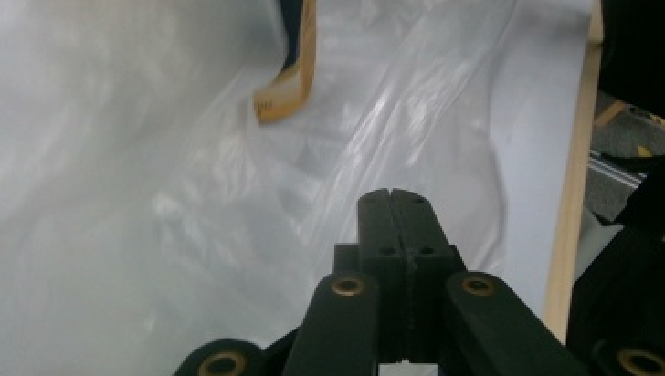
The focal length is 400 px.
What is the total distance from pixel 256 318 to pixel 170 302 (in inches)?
1.26

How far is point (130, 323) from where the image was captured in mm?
140

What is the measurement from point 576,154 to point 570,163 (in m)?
0.01

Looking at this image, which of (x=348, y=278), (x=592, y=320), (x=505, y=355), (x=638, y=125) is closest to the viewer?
(x=505, y=355)

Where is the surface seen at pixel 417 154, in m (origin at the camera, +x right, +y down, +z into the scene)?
(0.044, -0.018, 0.205)

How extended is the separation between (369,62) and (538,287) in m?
0.15

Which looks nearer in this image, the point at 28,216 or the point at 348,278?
the point at 348,278

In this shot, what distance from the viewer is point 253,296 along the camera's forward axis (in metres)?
0.15

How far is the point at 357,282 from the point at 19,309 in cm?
12.8

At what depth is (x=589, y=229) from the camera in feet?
1.08

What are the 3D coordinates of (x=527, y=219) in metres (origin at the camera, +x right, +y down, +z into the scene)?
(0.099, 0.016, 0.196)

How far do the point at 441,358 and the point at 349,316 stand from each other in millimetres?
24

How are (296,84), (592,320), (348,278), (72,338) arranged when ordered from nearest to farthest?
(348,278) → (72,338) → (296,84) → (592,320)

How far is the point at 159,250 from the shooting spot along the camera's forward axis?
0.531 feet

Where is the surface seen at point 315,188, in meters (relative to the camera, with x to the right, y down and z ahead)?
(-0.008, 0.000, 0.179)

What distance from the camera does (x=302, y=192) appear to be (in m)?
0.18

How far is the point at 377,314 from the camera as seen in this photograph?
6.3 cm

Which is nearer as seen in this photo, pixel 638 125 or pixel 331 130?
pixel 331 130

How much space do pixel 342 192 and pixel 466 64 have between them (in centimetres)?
14.0

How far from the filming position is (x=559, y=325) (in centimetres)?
17.2

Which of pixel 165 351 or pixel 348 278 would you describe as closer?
pixel 348 278

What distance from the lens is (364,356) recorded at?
5.4 cm

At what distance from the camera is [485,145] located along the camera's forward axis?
0.22m
